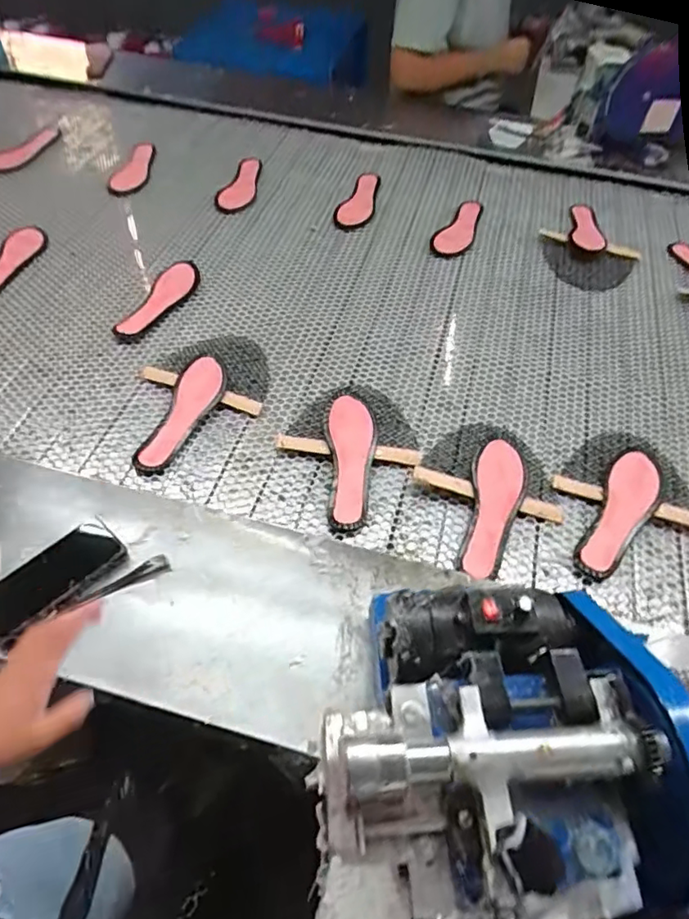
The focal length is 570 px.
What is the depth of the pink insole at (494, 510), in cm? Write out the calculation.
Edge pixels: (503, 439), (485, 579)
Physical size ≈ 19.9 cm
Size in the image = sqrt((503 - 485)^2 + (579 - 439)^2) = 141 px
Depth = focal length * physical size / size in the image = 570 * 19.9 / 141 = 80.4 cm
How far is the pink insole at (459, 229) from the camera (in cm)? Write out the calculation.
Edge pixels: (481, 205), (435, 255)
Physical size ≈ 15.5 cm
Size in the image = sqrt((481 - 435)^2 + (255 - 205)^2) = 68 px
Depth = focal length * physical size / size in the image = 570 * 15.5 / 68 = 129.9 cm
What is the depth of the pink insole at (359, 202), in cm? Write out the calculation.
Edge pixels: (378, 175), (339, 229)
Physical size ≈ 15.4 cm
Size in the image = sqrt((378 - 339)^2 + (229 - 175)^2) = 67 px
Depth = focal length * physical size / size in the image = 570 * 15.4 / 67 = 131.0 cm
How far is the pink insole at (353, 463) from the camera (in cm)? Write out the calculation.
Edge pixels: (349, 394), (353, 530)
Physical size ≈ 20.2 cm
Size in the image = sqrt((353 - 349)^2 + (530 - 394)^2) = 136 px
Depth = focal length * physical size / size in the image = 570 * 20.2 / 136 = 84.7 cm
